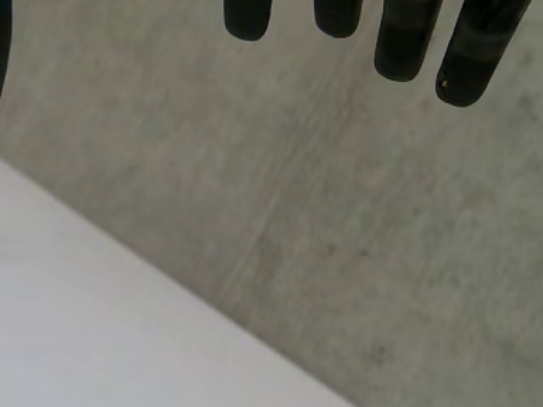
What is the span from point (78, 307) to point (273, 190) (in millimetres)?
286

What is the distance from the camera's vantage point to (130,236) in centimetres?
79.0

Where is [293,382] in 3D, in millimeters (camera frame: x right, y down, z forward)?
(25, 210, 650)

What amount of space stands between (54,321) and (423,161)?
0.439 metres

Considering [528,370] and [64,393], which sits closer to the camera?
[64,393]

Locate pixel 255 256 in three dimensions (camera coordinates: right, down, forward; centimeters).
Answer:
(-2.2, 7.0, 72.8)

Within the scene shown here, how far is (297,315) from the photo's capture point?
2.324 ft

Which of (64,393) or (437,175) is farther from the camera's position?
(437,175)

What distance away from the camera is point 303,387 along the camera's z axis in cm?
65.1

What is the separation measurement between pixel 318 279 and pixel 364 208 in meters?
0.104

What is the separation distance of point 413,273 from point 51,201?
1.711ft

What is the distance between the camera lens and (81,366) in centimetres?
46.7

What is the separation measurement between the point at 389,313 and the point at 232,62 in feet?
1.235

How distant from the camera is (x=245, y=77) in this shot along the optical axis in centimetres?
73.6

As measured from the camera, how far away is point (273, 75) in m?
0.723

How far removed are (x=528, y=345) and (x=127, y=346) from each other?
430 millimetres

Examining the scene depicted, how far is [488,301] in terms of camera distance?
63.6 centimetres

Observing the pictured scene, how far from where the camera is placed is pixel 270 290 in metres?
0.720

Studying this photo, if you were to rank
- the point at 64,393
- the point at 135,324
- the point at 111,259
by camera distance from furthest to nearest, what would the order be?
the point at 111,259, the point at 135,324, the point at 64,393

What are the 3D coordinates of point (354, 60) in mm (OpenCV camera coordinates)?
(99, -172, 689)

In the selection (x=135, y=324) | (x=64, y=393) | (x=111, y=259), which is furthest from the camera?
(x=111, y=259)

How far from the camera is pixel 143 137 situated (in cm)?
78.7
